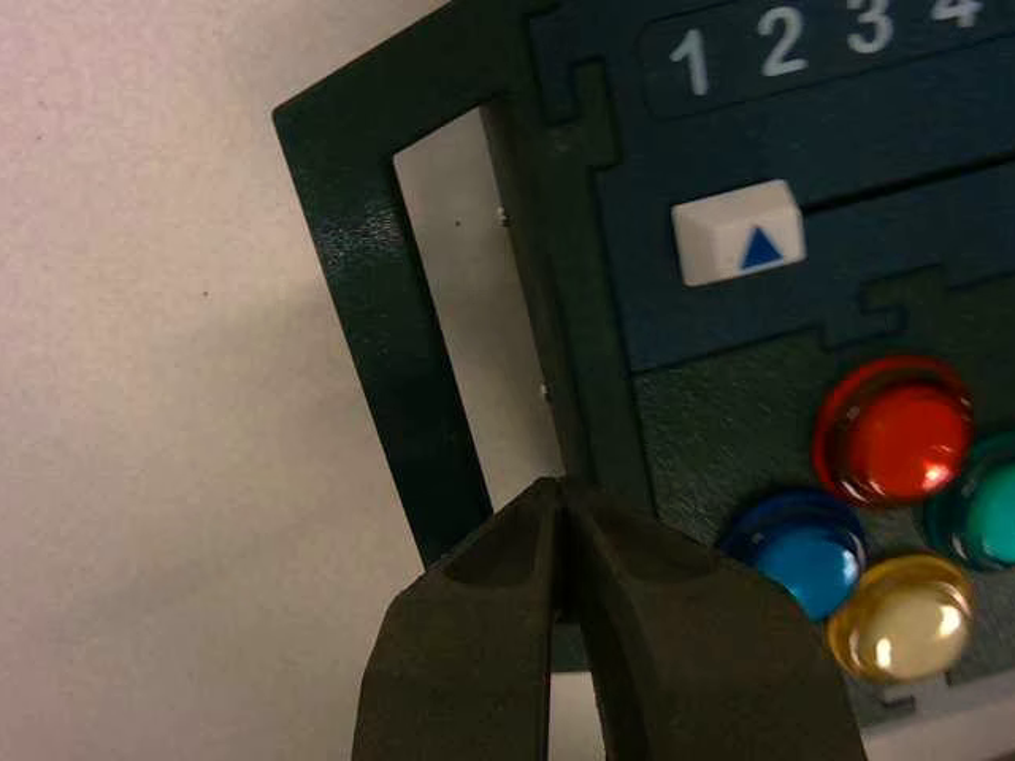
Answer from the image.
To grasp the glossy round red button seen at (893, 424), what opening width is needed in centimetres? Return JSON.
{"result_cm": 2.8}
